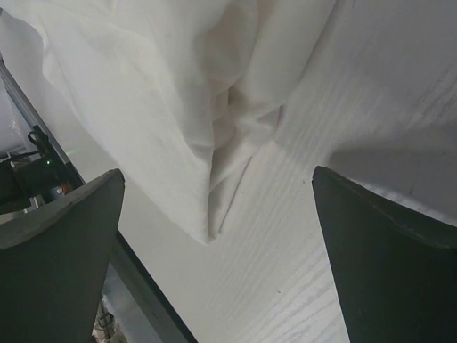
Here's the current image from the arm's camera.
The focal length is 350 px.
Should the end effector go left or right so it's aligned with the white cloth seen at <179, 24>? Answer in a sentence.
With the gripper as reference, the white cloth seen at <179, 24> sits to the left.
Along the approach direction, how far must the gripper still advance to reach the white cloth seen at <179, 24> (centimetres)? Answer in a sentence.
Moving straight along its axis, the tool tip reaches the level of the white cloth seen at <179, 24> after 2.5 cm.
